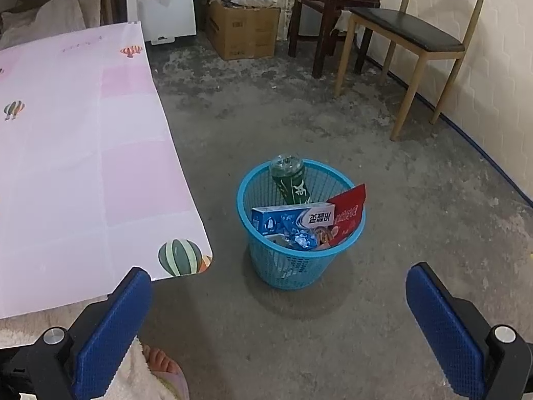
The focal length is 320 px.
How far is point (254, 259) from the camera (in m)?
0.668
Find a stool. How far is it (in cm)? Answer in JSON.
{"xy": [331, 8], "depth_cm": 120.9}
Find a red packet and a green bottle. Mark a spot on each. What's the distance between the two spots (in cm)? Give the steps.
Red packet: at (347, 213), depth ≈ 63.8 cm
Green bottle: at (291, 177), depth ≈ 63.6 cm
Offset across the image ≈ 13.9 cm
Depth offset = 63.8 - 63.6 = 0.2 cm
Distance = √(offset across the image² + depth offset²) = √(13.9² + 0.2²) = 13.9 cm
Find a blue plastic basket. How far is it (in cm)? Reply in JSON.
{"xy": [280, 272], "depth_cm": 62.3}
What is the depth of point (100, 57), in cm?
42.4
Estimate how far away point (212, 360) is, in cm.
56.5
